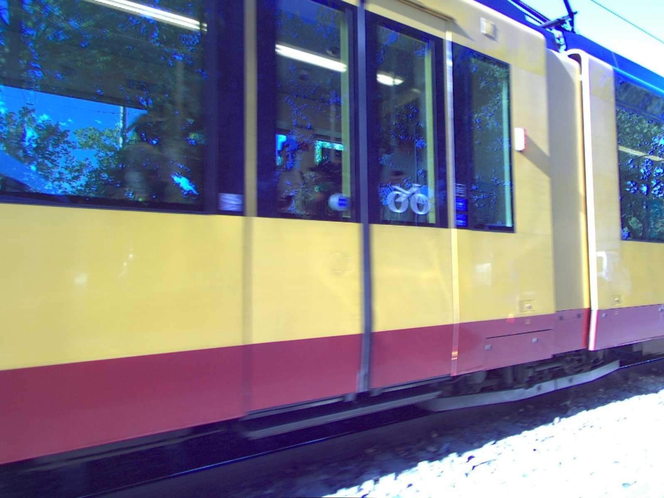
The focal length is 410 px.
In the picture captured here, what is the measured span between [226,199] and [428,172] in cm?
146

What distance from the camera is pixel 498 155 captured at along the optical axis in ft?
11.1

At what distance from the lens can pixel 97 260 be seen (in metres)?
1.82

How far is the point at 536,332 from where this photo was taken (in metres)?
3.50

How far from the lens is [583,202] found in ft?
13.0

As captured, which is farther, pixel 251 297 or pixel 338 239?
pixel 338 239

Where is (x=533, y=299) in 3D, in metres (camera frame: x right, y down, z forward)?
(1.70, 0.40, 3.45)

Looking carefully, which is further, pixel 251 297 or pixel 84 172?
pixel 251 297

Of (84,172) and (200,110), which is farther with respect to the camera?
(200,110)

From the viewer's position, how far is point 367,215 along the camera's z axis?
2.59 metres

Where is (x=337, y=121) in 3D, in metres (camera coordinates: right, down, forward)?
(0.03, -0.75, 2.53)

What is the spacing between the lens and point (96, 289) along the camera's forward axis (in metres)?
1.81

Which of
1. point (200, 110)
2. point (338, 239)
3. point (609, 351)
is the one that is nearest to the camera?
point (200, 110)

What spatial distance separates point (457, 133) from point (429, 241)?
80 centimetres

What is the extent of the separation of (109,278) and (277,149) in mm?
1085

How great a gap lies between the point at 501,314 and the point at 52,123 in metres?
3.11

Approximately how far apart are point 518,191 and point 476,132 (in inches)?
25.9

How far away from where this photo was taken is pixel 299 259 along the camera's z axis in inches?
91.4

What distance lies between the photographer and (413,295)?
2.75m

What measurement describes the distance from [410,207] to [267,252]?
1076 mm

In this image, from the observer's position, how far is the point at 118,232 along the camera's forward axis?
188 centimetres

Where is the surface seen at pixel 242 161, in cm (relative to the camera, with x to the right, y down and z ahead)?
(-47, -45, 217)

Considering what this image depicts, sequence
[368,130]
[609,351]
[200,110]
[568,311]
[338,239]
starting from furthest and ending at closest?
[609,351] → [568,311] → [368,130] → [338,239] → [200,110]
